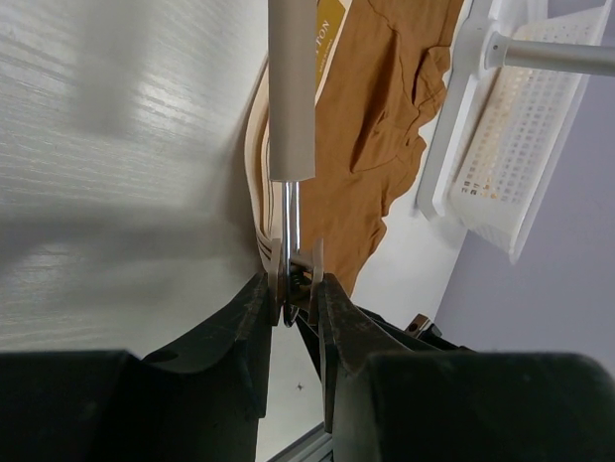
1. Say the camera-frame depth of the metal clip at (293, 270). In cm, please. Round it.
About 14 centimeters.
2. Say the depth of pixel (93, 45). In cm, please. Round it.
About 13 centimeters.
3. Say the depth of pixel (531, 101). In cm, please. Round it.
About 51 centimeters.
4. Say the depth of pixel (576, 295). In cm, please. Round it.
About 71 centimeters.
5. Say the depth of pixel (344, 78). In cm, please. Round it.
About 24 centimeters.
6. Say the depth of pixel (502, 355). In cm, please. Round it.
About 3 centimeters.
